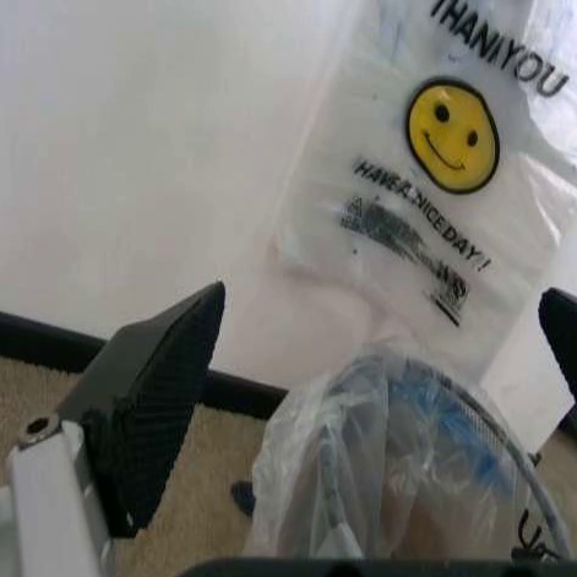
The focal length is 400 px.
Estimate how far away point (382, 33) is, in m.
0.396
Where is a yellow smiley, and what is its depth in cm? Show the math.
Location: (451, 128)
Edges: (412, 153), (491, 118)
Size in the image = sqrt((491 - 412)^2 + (153 - 118)^2) = 86 px
Physical size ≈ 9.4 cm
Distance = focal length * physical size / size in the image = 400 * 9.4 / 86 = 43.7 cm
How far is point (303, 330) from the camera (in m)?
0.571
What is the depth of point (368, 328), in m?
0.591
